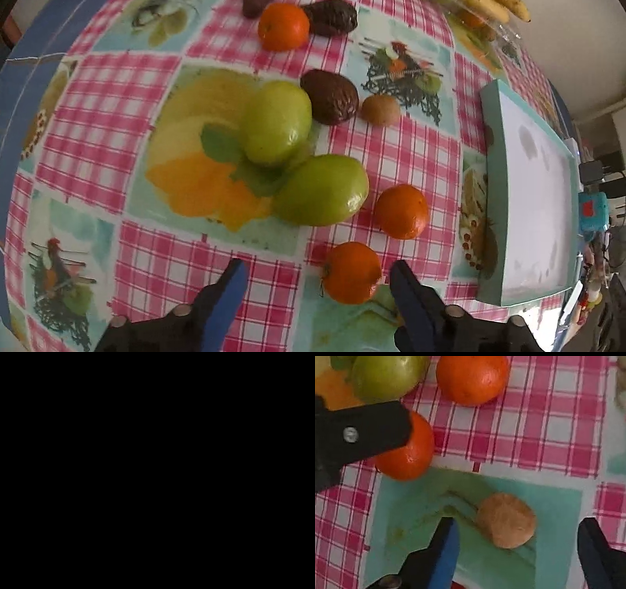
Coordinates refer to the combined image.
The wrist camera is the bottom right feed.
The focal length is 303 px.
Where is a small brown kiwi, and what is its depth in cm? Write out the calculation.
Position in the image: (507, 520)
Edges: (484, 498), (527, 541)
Span in the image = √((527 − 484)² + (541 − 498)²) = 61 px
Actual span ≈ 2.8 cm
Depth = focal length × actual span / span in the image = 303 × 2.8 / 61 = 13.9 cm
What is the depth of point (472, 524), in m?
0.148
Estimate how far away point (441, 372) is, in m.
0.140
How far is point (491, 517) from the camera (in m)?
0.135
